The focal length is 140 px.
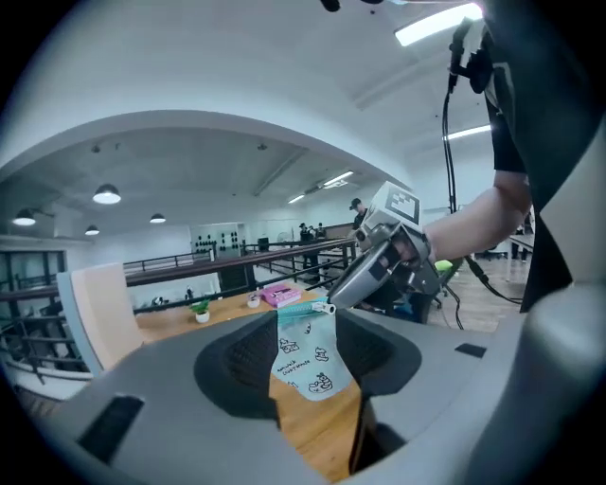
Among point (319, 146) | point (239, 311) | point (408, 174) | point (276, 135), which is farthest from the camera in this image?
point (408, 174)

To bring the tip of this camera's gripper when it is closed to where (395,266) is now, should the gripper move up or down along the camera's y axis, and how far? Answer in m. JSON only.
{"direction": "up", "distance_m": 0.022}

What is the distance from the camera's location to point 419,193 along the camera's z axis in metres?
3.341

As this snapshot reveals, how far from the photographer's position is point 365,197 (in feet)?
16.422

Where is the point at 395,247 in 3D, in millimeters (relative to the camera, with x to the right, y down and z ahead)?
(112, 9, 158)

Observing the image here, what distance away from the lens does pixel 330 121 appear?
5.039 feet

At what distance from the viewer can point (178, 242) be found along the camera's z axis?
4587 mm

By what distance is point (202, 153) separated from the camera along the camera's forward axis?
269.2 centimetres

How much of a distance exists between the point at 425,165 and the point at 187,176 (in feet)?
22.832

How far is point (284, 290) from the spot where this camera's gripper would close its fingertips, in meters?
0.755

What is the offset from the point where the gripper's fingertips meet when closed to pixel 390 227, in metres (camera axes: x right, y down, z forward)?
(0.103, -0.070, 0.056)

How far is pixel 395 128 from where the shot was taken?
8.353 feet

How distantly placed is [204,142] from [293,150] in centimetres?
213.7

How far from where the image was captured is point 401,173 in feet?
9.544

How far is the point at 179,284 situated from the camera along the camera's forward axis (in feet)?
13.726

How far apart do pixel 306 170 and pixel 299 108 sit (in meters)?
3.485

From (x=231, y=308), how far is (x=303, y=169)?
4680mm

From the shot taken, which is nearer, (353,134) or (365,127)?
(353,134)

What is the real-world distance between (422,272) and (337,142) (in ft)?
6.356

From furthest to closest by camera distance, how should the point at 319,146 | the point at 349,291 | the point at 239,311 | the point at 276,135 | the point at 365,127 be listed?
the point at 365,127 → the point at 319,146 → the point at 276,135 → the point at 239,311 → the point at 349,291

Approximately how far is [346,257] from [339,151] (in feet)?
4.570

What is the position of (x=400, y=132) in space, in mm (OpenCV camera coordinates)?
(2407, -2726, 2663)

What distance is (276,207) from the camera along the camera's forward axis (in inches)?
243.78

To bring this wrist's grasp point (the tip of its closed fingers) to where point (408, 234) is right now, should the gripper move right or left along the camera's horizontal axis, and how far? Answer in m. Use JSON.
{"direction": "right", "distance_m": 0.114}

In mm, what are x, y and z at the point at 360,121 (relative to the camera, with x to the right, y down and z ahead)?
(996, -2110, 2001)

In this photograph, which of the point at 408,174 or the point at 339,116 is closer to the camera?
the point at 339,116
